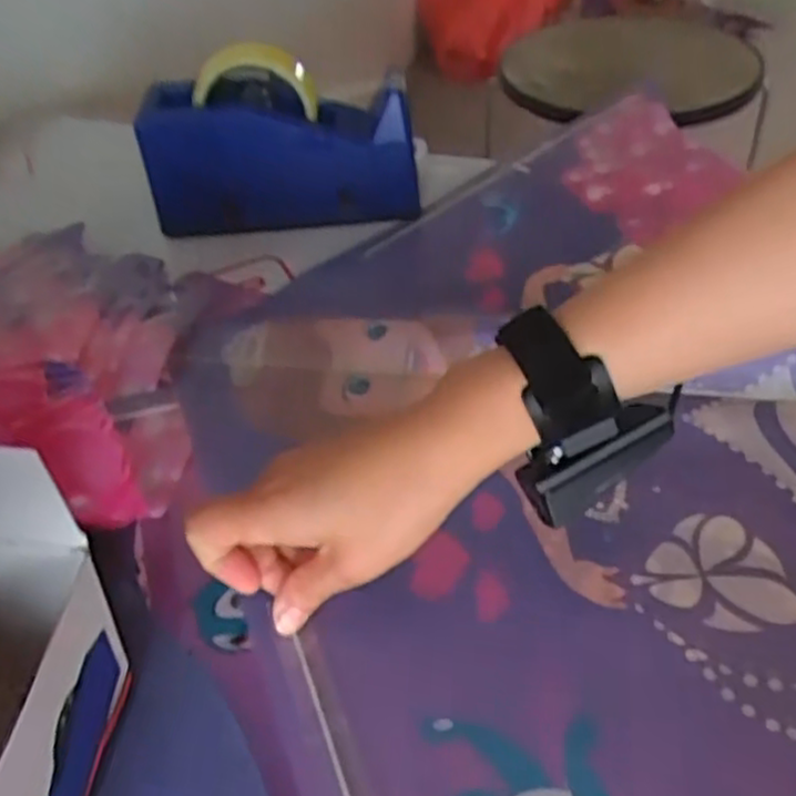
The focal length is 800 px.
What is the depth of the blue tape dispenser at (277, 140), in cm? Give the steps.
Edge pixels: (135, 138), (413, 138)
Real size ≈ 21.3 cm
Apparent size = 413 − 135 = 278 px
Depth = focal length × real size ÷ apparent size = 800 × 21.3 ÷ 278 = 61.3 cm
